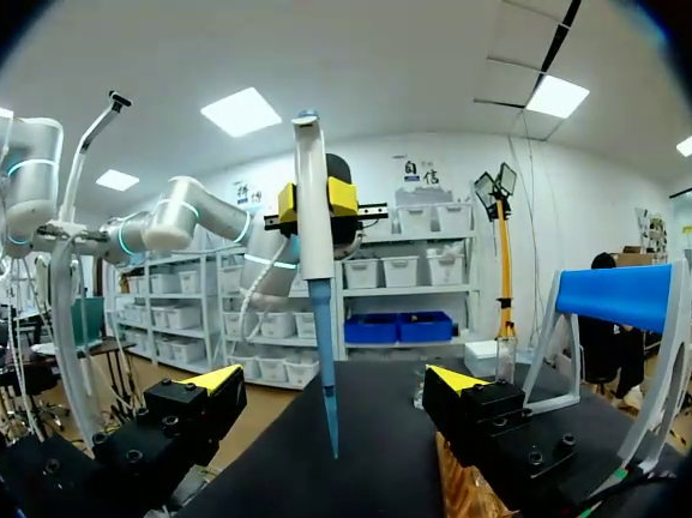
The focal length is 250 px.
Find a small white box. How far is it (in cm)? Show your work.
Location: (398, 269)
Edge pixels: (384, 270), (416, 270)
Apparent size = 416 - 384 = 32 px
Real size ≈ 25.4 cm
Distance = focal length × real size / apparent size = 250 × 25.4 / 32 = 198.4 cm
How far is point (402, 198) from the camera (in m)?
2.405
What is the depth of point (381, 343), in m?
1.891
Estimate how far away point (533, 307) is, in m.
2.001
